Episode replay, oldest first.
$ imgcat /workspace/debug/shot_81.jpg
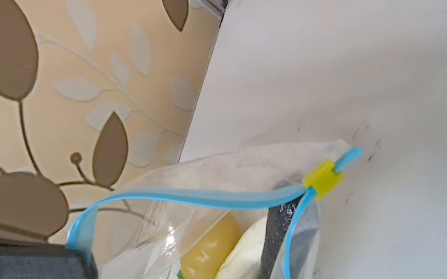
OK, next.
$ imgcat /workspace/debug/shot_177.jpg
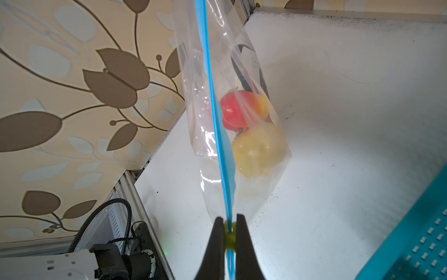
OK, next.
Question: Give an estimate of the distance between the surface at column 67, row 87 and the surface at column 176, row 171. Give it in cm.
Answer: 32.6 cm

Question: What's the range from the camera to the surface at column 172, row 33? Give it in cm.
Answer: 47.3 cm

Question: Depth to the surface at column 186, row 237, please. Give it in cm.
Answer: 38.0 cm

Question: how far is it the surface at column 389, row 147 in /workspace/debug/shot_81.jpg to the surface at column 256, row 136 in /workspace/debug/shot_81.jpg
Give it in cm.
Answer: 17.1 cm

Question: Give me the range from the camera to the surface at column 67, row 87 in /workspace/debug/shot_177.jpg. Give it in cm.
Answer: 37.7 cm

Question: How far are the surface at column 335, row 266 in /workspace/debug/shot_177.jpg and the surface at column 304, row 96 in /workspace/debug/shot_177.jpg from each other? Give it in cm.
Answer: 29.9 cm

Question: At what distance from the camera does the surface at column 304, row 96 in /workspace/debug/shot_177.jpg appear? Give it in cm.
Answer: 36.0 cm

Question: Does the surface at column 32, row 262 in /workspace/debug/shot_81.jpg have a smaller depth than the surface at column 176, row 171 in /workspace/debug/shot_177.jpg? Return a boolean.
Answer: True

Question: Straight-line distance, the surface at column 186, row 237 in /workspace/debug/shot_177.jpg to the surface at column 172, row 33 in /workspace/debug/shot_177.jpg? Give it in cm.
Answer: 53.5 cm

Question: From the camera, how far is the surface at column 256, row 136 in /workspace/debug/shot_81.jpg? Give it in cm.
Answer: 47.5 cm

